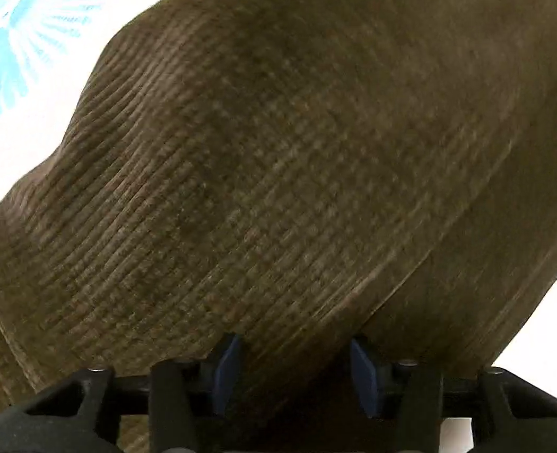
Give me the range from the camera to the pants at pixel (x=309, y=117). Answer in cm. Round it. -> 16 cm.
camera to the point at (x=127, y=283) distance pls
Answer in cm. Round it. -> The point at (x=127, y=283) sits about 15 cm away.
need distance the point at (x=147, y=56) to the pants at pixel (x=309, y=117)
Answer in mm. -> About 84 mm, straight-line.
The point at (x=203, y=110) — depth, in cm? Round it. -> 16 cm, roughly.
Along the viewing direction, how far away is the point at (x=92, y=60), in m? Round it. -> The camera is 0.23 m from the point at (x=92, y=60).
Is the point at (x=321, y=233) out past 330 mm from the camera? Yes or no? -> No
